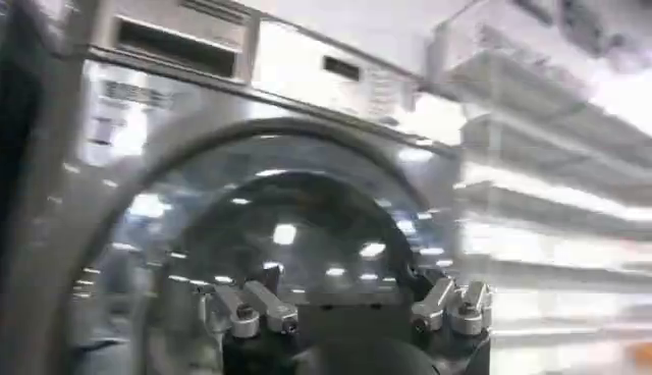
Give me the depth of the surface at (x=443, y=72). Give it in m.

Close to 1.812 m.

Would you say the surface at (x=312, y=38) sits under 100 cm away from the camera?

yep

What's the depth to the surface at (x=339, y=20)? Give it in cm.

Estimated at 166.5 cm.

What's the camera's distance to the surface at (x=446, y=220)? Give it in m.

That's 0.619 m.

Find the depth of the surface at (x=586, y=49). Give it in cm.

That's 296.7 cm.

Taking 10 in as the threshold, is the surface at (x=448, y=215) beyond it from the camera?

yep

